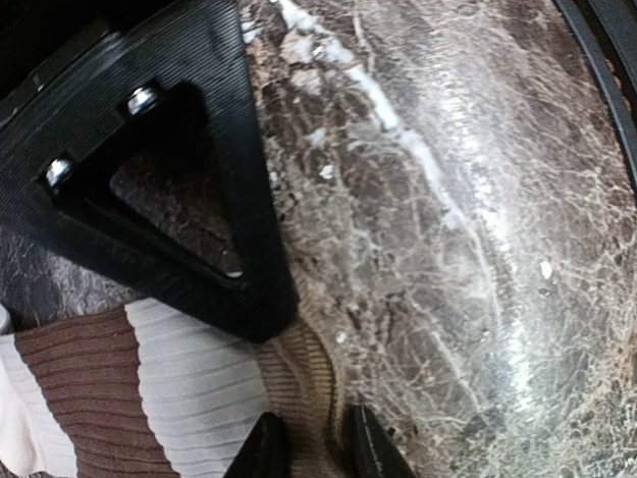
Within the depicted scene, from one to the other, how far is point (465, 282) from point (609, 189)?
0.06 m

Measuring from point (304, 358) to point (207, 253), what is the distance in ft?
0.14

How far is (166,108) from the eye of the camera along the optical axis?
0.06 meters

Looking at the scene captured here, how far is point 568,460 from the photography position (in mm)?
81

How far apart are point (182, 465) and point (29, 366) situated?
0.09 metres

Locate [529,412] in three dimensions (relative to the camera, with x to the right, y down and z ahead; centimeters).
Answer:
(6.5, 5.3, 8.5)

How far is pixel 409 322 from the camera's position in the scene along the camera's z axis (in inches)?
3.70

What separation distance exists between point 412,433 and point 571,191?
87 mm

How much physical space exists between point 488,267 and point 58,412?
172mm

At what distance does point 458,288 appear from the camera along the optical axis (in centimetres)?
9.2

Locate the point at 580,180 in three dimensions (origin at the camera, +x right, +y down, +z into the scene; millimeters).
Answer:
(80, -18, 86)

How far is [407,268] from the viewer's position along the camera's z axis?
0.10 meters

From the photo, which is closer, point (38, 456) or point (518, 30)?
point (518, 30)

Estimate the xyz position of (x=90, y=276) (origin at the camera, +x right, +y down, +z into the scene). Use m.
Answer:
(-0.089, 0.015, 0.116)

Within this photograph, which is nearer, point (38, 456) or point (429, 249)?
point (429, 249)

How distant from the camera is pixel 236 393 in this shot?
0.10 metres

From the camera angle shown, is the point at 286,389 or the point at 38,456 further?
the point at 38,456

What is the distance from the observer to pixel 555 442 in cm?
8.2

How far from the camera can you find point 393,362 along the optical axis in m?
0.09

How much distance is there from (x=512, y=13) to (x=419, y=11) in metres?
0.03

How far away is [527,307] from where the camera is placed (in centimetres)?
8.8
